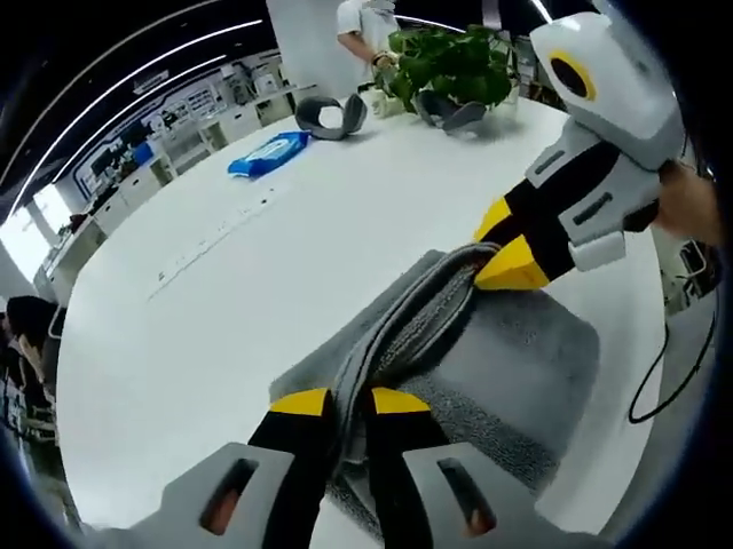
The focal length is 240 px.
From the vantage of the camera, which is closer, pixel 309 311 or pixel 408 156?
pixel 309 311

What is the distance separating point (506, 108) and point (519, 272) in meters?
0.687

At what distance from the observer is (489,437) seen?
94 millimetres

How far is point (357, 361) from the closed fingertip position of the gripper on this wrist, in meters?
0.016

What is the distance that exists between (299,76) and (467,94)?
3341mm

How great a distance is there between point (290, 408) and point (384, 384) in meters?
0.053

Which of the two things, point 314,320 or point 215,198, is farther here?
point 215,198

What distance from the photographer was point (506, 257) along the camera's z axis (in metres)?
0.116

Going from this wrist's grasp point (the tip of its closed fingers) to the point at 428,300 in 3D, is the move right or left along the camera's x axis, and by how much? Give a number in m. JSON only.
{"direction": "right", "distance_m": 0.046}

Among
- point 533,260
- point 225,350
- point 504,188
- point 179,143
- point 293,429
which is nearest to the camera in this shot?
point 293,429

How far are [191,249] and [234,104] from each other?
10.255ft

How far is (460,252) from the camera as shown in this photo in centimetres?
14.2

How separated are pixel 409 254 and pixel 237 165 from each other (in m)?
0.417

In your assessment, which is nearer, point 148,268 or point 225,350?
point 225,350

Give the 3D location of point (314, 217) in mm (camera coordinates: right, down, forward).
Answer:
(-53, -75, 291)

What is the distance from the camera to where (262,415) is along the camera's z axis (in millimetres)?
152

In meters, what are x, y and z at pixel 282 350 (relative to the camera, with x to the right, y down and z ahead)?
(-0.061, 0.058, 0.185)

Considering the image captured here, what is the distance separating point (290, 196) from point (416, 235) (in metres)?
0.202

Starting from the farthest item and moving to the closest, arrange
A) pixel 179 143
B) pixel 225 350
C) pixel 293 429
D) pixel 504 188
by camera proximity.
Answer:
pixel 179 143
pixel 504 188
pixel 225 350
pixel 293 429

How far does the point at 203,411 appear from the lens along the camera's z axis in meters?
0.155

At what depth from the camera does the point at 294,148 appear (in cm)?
44.9

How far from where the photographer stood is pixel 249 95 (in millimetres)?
2346

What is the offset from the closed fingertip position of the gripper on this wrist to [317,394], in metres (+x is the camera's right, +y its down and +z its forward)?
(-0.015, 0.000, -0.027)

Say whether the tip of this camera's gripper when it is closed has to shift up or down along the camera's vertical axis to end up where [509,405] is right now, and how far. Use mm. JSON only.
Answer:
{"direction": "down", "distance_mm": 22}

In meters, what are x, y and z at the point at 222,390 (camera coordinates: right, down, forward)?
(-0.114, 0.095, 0.167)

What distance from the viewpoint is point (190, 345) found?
0.652 feet

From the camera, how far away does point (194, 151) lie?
175.7cm
